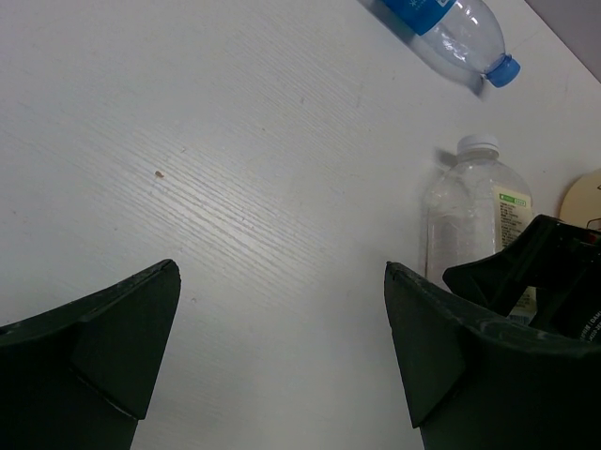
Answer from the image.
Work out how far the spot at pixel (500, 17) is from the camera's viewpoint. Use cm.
48.9
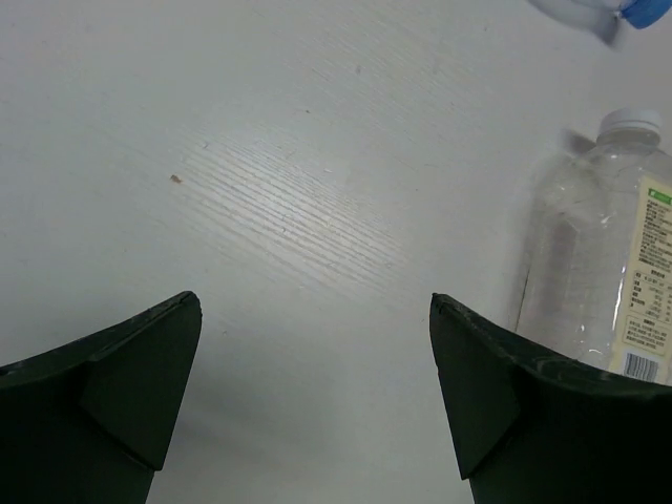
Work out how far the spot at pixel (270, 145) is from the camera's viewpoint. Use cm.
28.1
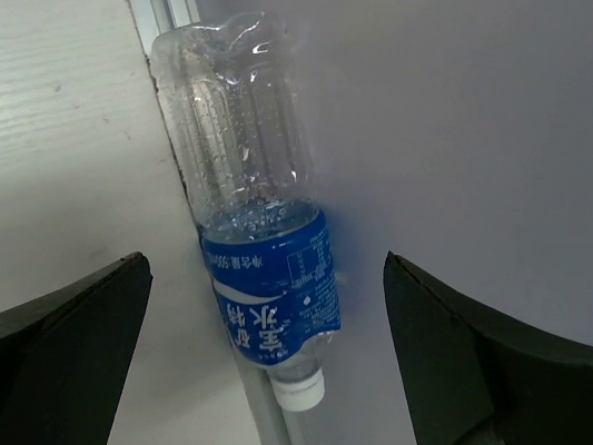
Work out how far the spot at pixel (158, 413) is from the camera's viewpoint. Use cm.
22.1
